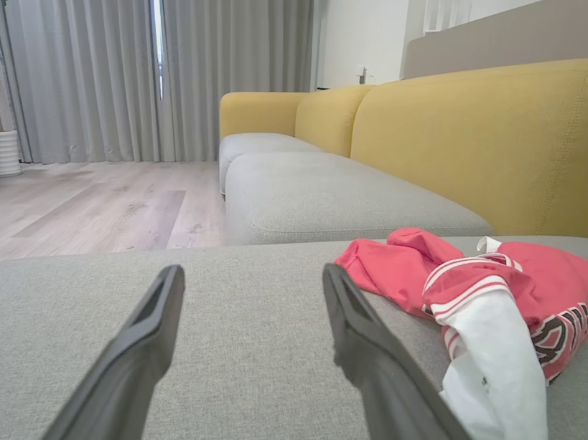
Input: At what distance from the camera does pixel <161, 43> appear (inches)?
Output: 132.2 inches
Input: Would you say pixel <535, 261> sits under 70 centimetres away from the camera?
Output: Yes
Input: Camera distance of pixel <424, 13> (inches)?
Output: 74.4 inches
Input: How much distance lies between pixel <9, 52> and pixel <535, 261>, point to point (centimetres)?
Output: 427.7 centimetres
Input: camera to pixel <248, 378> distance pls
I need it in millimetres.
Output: 244 millimetres
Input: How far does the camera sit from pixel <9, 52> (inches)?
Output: 120.0 inches
